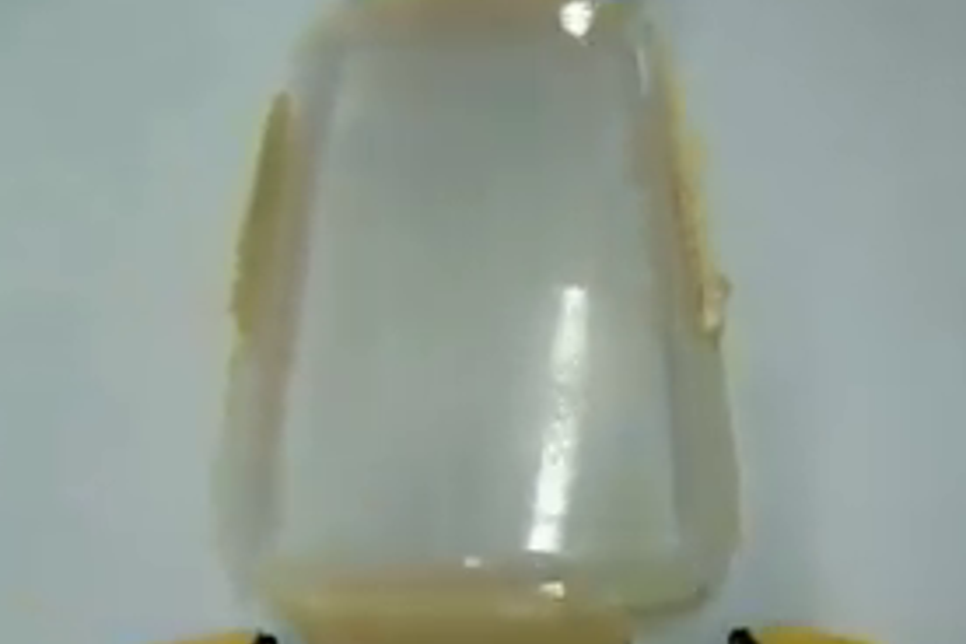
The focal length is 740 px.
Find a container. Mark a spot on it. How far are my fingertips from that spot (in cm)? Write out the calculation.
Where the fingertips would meet: pixel (493, 580), depth ≈ 12.4 cm
Container: pixel (477, 481), depth ≈ 15.6 cm
Ahead = object depth - fingertip depth = 15.6 - 12.4 = 3.2 cm
Right of the fingertips ≈ -0.4 cm
Down from the fingertips ≈ -1.0 cm
Distance = √(ahead² + right² + down²) = √(3.2² + (-0.4)² + (-1.0)²) = 3.4 cm
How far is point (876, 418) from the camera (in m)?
0.157
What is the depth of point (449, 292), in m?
0.179
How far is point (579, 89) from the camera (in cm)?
21.1
